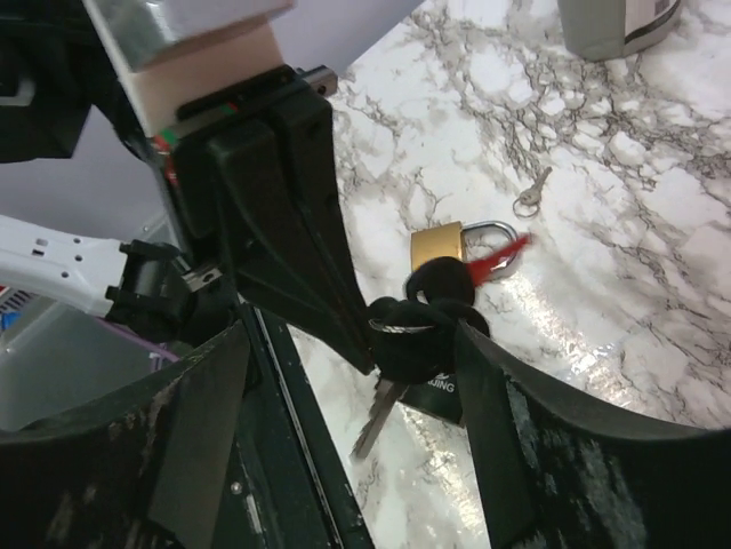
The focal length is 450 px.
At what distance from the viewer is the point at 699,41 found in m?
0.400

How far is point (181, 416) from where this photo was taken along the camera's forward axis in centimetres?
9.6

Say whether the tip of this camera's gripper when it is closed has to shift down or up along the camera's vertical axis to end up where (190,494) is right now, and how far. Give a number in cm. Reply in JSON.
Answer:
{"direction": "down", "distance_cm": 2.9}

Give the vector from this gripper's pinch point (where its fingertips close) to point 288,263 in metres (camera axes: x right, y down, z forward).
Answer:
(-0.026, -0.025, 0.033)

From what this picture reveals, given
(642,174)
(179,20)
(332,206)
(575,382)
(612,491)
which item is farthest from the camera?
(642,174)

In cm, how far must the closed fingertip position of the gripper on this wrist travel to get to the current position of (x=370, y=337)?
5.6

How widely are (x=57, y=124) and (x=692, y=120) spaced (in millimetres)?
456

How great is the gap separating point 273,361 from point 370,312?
330 millimetres

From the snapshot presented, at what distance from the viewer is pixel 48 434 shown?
2.54 inches

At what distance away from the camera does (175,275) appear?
446mm

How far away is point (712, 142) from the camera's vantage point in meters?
0.359

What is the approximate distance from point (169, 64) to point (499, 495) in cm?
15.3

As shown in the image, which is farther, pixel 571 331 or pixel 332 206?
pixel 571 331

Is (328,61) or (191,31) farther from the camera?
(328,61)

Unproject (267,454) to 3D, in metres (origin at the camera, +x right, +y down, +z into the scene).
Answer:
(-0.099, 0.175, 0.440)

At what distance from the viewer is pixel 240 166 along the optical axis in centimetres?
15.3

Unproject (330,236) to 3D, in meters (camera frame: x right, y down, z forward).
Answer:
(-0.016, -0.017, 0.191)

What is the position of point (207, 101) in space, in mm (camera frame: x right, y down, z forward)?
(-56, -61, 154)

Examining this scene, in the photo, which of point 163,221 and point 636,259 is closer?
point 636,259

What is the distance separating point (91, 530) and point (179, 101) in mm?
128

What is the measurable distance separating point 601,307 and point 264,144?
30.1 cm

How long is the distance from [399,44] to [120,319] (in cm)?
48.7

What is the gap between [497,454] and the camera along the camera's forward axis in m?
0.100

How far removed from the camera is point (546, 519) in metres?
0.073

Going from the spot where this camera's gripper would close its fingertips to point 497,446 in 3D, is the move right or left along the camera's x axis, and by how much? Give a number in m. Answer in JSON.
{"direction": "right", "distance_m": 0.035}

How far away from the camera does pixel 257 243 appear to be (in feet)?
0.669

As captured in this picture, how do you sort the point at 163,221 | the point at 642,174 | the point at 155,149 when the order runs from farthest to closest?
the point at 163,221, the point at 642,174, the point at 155,149
